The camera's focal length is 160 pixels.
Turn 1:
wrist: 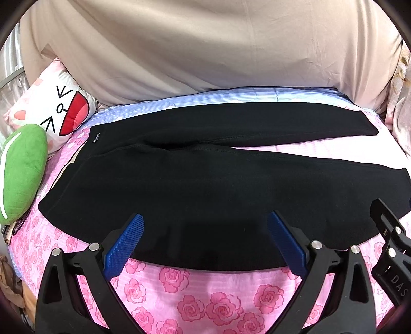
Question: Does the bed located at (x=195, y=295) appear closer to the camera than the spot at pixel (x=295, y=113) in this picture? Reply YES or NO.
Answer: YES.

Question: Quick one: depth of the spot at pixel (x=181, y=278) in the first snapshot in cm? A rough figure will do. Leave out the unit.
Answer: 14

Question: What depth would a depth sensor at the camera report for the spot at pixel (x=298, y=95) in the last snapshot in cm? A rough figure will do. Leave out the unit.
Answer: 40

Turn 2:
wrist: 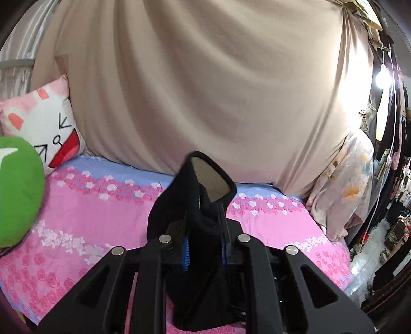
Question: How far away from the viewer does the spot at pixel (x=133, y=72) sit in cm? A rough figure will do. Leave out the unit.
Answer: 38

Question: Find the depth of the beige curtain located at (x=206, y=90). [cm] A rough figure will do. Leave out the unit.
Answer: 42

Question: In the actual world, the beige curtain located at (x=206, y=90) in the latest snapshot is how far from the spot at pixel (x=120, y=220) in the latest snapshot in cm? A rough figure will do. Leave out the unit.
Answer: 45

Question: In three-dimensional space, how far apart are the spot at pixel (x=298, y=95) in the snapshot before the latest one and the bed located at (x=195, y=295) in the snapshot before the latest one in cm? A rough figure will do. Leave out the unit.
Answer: 54

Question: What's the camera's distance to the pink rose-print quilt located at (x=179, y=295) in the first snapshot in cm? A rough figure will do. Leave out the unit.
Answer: 12

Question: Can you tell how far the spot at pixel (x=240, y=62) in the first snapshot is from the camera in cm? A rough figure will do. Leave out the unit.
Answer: 33

